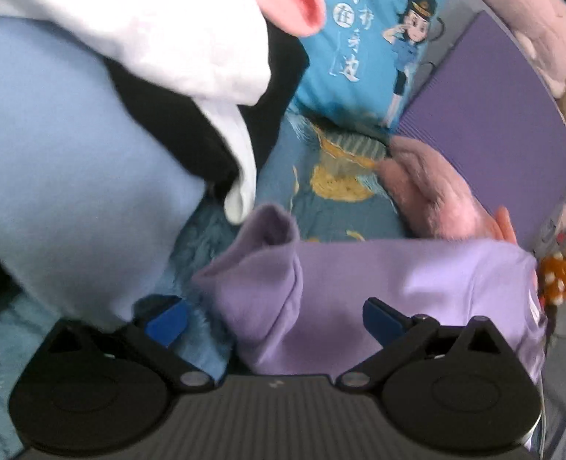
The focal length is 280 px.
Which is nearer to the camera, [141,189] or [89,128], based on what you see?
[89,128]

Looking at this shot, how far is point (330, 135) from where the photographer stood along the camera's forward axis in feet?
1.266

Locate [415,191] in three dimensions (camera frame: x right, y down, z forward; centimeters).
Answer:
(15.1, -4.4, 27.9)

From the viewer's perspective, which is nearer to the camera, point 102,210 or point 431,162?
point 102,210

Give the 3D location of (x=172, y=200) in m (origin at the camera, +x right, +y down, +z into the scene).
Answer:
(-0.047, -0.012, 0.107)

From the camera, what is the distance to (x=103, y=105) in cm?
6.4

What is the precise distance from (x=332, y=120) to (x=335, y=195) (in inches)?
5.26

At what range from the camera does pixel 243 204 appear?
0.151 m

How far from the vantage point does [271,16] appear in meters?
0.159

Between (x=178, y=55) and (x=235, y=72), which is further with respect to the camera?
(x=235, y=72)

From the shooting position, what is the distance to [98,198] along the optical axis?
6.8 centimetres

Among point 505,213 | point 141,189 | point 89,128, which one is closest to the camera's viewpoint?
point 89,128

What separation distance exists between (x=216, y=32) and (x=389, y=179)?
28.9 centimetres

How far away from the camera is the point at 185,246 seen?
0.467 ft

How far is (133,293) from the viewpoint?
9.4cm

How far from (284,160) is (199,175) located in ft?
0.492

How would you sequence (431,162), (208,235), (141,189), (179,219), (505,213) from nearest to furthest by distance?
1. (141,189)
2. (179,219)
3. (208,235)
4. (431,162)
5. (505,213)

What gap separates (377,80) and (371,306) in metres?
0.329

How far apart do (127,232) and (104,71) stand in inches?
2.25

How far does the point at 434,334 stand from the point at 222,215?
13.4cm

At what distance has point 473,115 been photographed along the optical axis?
396 mm

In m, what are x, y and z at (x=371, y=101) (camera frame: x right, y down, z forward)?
(0.128, -0.184, 0.342)

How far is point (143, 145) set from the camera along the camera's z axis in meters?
0.084
